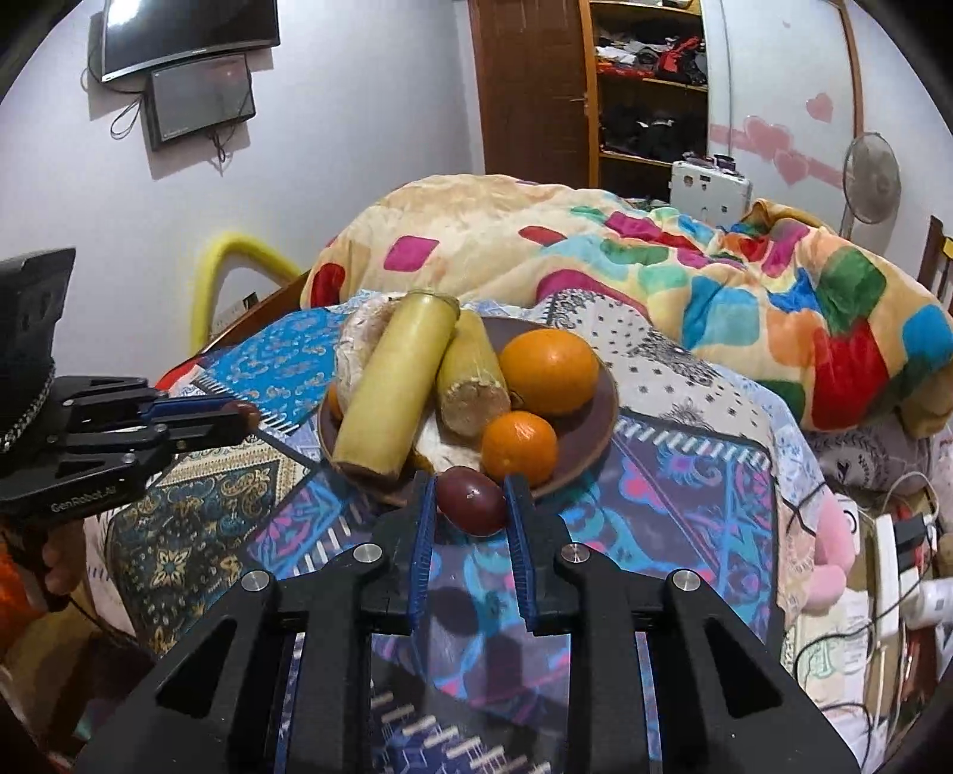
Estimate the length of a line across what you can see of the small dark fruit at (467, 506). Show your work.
Real size ≈ 1.8 cm
Opposite edges: (454, 523), (489, 479)
Size in pixels = sqrt((489 - 454)^2 + (523 - 479)^2) = 56 px
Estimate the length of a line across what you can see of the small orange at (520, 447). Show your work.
Real size ≈ 3.5 cm
Opposite edges: (482, 442), (558, 452)
Size in pixels = sqrt((558 - 482)^2 + (452 - 442)^2) = 77 px
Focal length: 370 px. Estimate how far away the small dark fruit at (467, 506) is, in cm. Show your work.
Depth = focal length * real size / size in pixels = 370 * 1.8 / 56 = 11.9 cm
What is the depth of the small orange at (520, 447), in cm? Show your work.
Depth = focal length * real size / size in pixels = 370 * 3.5 / 77 = 16.8 cm
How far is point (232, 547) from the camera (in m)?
0.171
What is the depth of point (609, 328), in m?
0.376
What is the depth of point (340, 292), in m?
0.688
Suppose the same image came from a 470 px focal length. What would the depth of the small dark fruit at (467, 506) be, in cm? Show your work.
Depth = focal length * real size / size in pixels = 470 * 1.8 / 56 = 15.1 cm
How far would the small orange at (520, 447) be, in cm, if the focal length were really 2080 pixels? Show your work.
Depth = focal length * real size / size in pixels = 2080 * 3.5 / 77 = 94.5 cm
